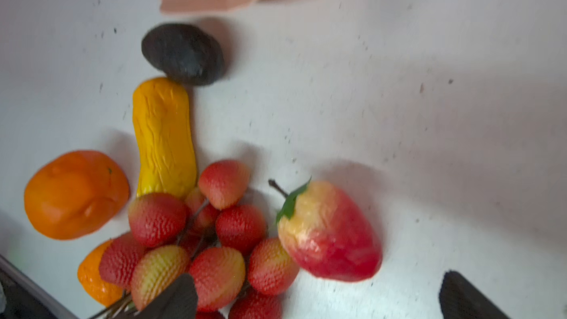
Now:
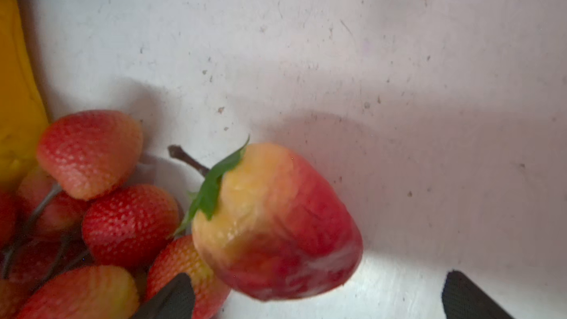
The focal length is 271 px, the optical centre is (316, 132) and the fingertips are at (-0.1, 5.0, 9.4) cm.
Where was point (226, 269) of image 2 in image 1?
[296, 250]
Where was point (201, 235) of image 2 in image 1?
[284, 230]
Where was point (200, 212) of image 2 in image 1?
[284, 216]
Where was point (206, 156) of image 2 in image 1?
[285, 187]
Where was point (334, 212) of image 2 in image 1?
[359, 224]
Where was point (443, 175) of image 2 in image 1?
[440, 208]
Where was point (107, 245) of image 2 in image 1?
[230, 236]
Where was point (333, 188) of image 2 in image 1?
[363, 212]
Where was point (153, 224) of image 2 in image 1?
[253, 228]
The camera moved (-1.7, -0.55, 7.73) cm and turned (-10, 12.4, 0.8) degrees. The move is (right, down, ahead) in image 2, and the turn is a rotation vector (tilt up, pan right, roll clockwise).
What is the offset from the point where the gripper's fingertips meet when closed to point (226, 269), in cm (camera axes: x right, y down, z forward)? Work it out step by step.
Match in image 1: (296, 250)
Lens distortion: small
Corrected for the turn = (296, 250) rotated by (10, -12.4, -0.8) degrees = (239, 201)
Shift in y = 201 - 269 = -68 px
Pixels from centre = 201 - 132 = 69 px
Depth = (focal length * move down - pixels from centre * move ahead) / shift = (271 * (-0.55) - 69 * 7.73) / (-68) = (-149.05 - 533.37) / (-68) = -682.42 / (-68) = 10.0 cm
Right of the camera ~ -3.3 cm
Down from the camera ~ 4.7 cm
From the fingertips = (right, down, depth) - fingertips = (-3.3, 4.7, 10.0) - (-0.1, 5.0, 9.4) = (-3.2, -0.3, 0.6) cm
If I closed now, would that point be between the fingertips? maybe
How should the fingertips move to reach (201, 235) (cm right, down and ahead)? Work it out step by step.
Match in image 1: (284, 230)
Lens distortion: small
Corrected for the turn = (284, 230) rotated by (10, -12.4, -0.8) degrees = (226, 183)
Shift in y = 183 - 235 = -52 px
Pixels from centre = 183 - 132 = 51 px
Depth = (focal length * move down - pixels from centre * move ahead) / shift = (271 * (-0.55) - 51 * 7.73) / (-52) = (-149.05 - 394.23) / (-52) = -543.28 / (-52) = 10.4 cm
Right of the camera ~ -4.4 cm
Down from the camera ~ 3.7 cm
From the fingertips = (right, down, depth) - fingertips = (-4.4, 3.7, 10.4) - (-0.1, 5.0, 9.4) = (-4.3, -1.3, 1.0) cm
If I closed now, would that point be between the fingertips? no
